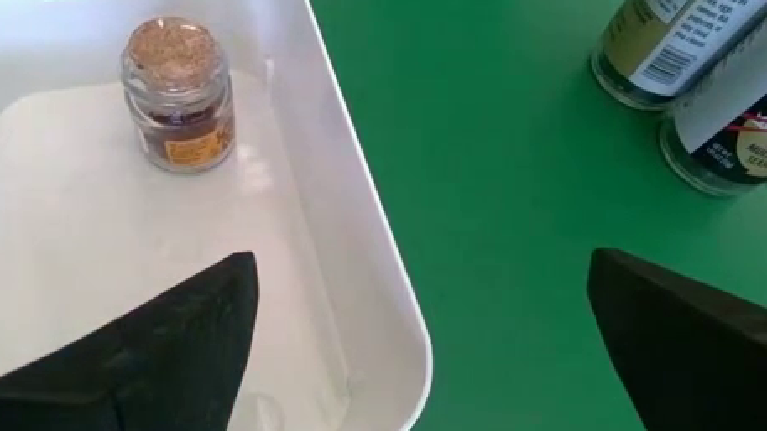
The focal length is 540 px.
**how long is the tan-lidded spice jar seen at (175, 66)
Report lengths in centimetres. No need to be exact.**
Roughly 6 cm at its longest.

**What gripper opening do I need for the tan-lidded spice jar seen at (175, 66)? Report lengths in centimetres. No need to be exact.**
It measures about 4 cm.

